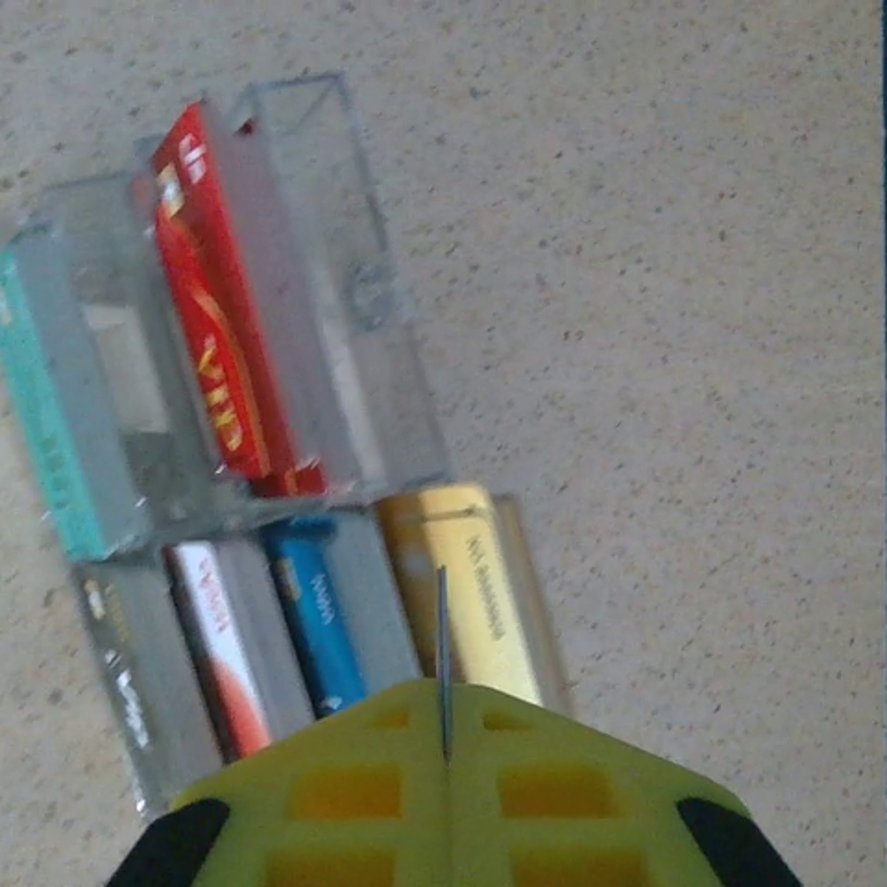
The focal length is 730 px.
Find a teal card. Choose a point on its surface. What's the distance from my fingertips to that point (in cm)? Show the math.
Where the fingertips would meet: at (449, 719), depth ~ 9.3 cm
Teal card: at (32, 409), depth ~ 20.5 cm
Ahead = object depth - fingertip depth = 20.5 - 9.3 = 11.2 cm
Right of the fingertips ~ -11.7 cm
Down from the fingertips ~ -4.6 cm
Distance = sqrt(ahead**2 + right**2 + down**2) = sqrt(11.2**2 + (-11.7)**2 + (-4.6)**2) = 16.8 cm
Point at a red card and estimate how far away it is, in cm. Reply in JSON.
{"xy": [224, 305], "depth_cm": 17.2}
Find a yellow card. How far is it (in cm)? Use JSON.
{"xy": [473, 592], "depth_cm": 16.8}
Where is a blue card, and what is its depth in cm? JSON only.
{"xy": [316, 612], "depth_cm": 17.8}
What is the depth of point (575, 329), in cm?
30.9
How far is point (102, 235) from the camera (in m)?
0.191
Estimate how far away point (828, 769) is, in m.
0.361
